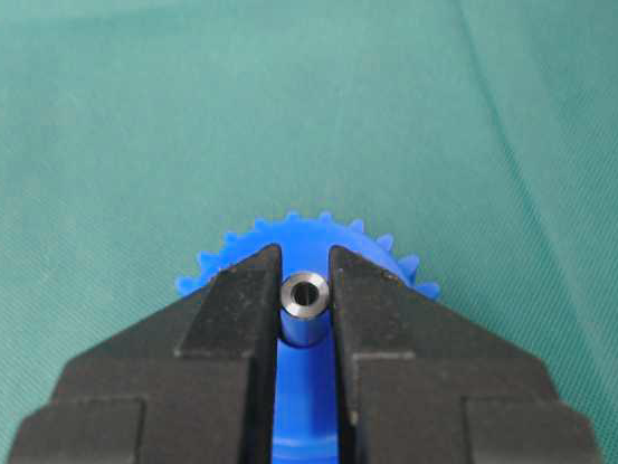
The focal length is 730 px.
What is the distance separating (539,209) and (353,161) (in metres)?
0.064

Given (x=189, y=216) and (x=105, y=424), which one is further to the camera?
(x=189, y=216)

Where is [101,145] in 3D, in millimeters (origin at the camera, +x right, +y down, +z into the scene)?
(-74, -31, 258)

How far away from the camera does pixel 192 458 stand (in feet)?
0.255

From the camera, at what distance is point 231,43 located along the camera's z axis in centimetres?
27.8

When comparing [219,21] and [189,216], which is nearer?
[189,216]

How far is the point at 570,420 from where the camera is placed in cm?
8.1

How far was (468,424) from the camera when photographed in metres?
0.080

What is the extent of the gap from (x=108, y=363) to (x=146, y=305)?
0.140m

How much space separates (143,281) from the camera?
0.761 ft

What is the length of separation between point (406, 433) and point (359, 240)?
0.109m

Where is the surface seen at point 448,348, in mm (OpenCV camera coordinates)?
(19, 16, 98)

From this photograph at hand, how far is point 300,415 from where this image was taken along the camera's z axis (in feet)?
0.545

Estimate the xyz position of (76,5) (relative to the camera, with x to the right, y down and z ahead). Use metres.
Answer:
(-0.093, -0.091, 0.291)

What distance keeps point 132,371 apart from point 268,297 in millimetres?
37

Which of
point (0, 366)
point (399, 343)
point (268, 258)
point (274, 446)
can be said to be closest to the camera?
point (399, 343)

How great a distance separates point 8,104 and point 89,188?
51mm

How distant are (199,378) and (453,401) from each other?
0.030m

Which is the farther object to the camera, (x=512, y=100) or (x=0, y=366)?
(x=512, y=100)

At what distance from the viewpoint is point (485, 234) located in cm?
23.6

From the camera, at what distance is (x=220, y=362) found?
0.305ft

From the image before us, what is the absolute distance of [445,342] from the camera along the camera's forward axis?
100 millimetres

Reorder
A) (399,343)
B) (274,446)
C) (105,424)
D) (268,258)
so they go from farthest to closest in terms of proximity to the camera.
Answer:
1. (274,446)
2. (268,258)
3. (399,343)
4. (105,424)
